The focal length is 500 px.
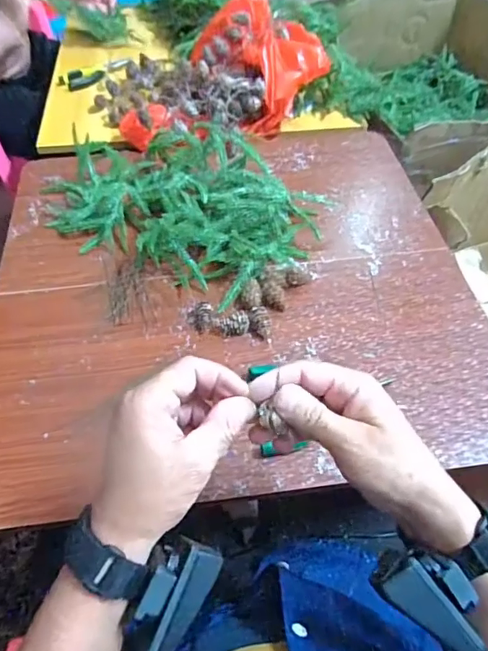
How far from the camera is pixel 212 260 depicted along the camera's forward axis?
2.041 feet

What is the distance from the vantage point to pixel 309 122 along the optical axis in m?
0.93

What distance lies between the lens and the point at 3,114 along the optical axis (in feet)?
3.60

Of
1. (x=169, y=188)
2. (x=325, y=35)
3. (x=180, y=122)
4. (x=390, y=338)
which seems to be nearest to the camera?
(x=390, y=338)

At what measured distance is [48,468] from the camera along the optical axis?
478 millimetres

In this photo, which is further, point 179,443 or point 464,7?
point 464,7

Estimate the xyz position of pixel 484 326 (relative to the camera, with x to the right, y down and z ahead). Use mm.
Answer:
(279, 1, 586)

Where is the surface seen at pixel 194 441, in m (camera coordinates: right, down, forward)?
(-0.031, 0.073, 0.314)

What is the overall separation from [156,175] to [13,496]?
0.46 metres

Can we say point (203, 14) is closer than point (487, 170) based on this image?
No

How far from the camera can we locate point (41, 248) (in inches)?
25.92

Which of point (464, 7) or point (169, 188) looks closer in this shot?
point (169, 188)

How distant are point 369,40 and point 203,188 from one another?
106.6 cm

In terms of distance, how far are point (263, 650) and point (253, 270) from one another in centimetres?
39.0

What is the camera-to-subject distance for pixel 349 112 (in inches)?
36.76

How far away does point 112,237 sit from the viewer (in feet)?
2.15

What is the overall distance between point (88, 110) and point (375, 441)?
86.4 centimetres

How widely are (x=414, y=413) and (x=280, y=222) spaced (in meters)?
0.28

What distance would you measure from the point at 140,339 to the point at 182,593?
0.31 metres

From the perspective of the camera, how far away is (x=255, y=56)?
825 mm

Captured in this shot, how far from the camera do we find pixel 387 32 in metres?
1.39

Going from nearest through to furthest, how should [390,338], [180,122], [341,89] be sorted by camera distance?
[390,338] → [180,122] → [341,89]

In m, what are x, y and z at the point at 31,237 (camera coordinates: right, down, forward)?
(-0.288, -0.119, 0.671)
